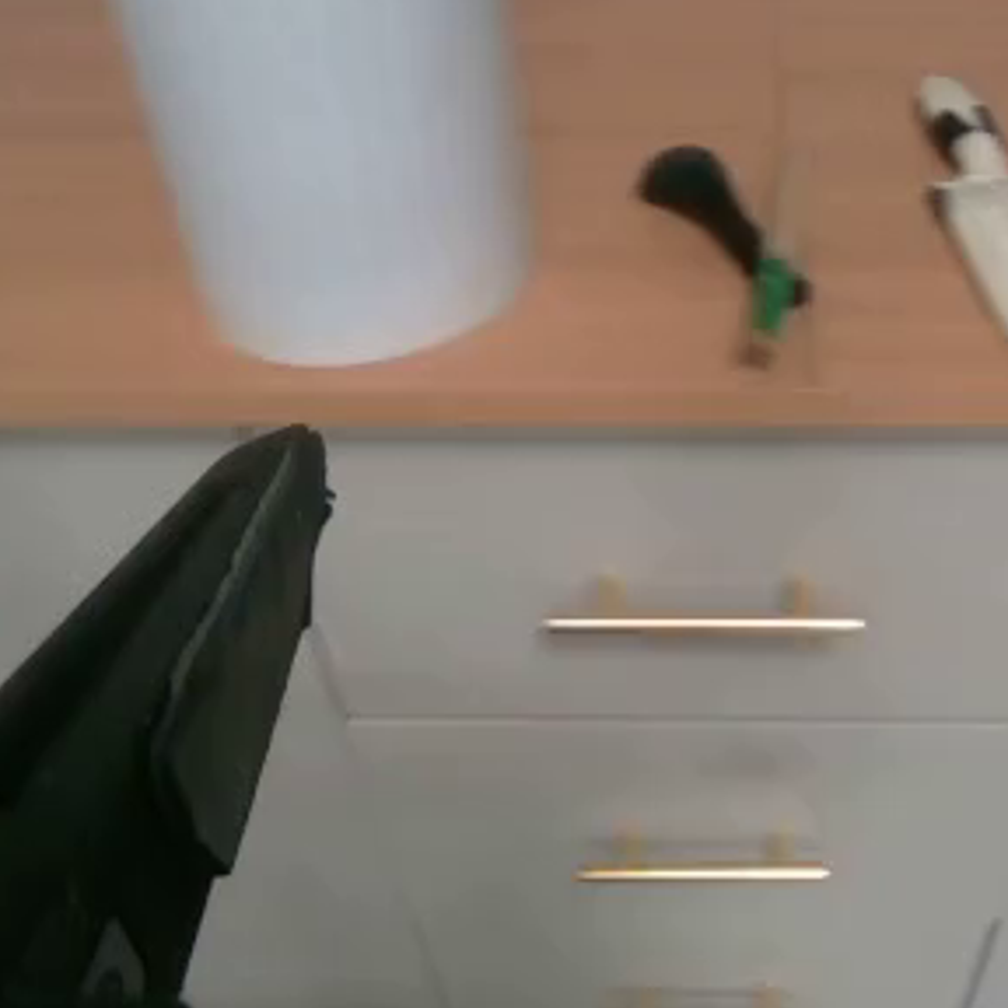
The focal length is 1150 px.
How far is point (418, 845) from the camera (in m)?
0.704
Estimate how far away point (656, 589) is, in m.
0.540
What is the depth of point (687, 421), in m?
0.452
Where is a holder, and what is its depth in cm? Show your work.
Position in the image: (313, 106)
Edges: (152, 126), (513, 78)
Apparent size = sqrt((513 - 152)^2 + (126 - 78)^2) = 364 px
Physical size: about 13.2 cm
Distance = focal length * physical size / apparent size = 1150 * 13.2 / 364 = 41.7 cm
